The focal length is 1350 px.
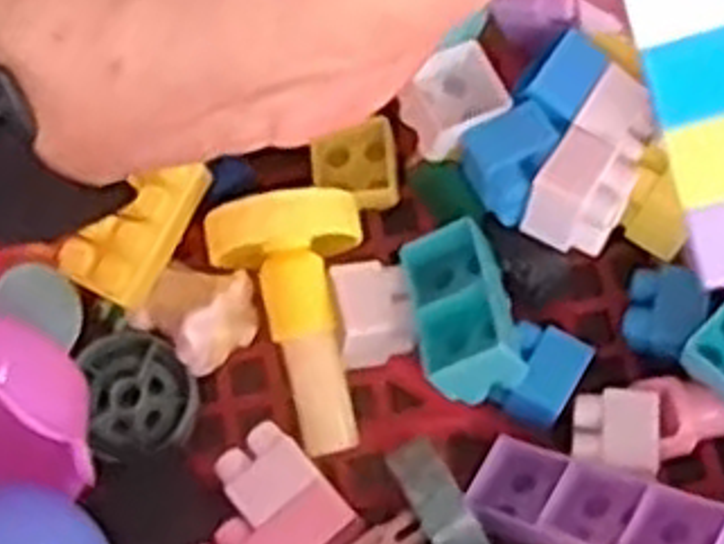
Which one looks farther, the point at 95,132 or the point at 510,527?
the point at 510,527

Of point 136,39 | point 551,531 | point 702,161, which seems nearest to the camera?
point 136,39

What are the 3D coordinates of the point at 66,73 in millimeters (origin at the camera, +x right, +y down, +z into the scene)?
(-46, -31, 207)

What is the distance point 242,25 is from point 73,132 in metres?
0.034

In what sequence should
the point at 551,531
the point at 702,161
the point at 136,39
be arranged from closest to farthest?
the point at 136,39 → the point at 702,161 → the point at 551,531

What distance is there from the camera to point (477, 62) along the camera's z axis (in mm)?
385

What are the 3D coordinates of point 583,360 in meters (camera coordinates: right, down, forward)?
(0.062, 0.025, 0.381)

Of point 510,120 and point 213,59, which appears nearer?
point 213,59

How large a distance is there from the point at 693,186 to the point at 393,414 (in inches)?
6.77

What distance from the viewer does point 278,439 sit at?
37.2cm

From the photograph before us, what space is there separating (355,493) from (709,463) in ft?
0.335

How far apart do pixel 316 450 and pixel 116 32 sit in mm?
201

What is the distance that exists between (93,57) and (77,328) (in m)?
0.191

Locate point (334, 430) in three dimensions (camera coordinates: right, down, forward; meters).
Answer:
(-0.008, 0.045, 0.383)

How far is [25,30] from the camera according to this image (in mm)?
205

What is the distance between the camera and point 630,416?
1.223ft

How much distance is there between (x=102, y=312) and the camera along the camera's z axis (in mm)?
394

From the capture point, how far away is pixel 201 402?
0.398 m

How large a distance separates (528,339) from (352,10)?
0.189 meters

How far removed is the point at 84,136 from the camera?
217 millimetres

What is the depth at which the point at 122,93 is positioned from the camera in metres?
0.210

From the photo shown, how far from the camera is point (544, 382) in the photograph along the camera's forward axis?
379 millimetres

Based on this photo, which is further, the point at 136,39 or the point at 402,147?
the point at 402,147
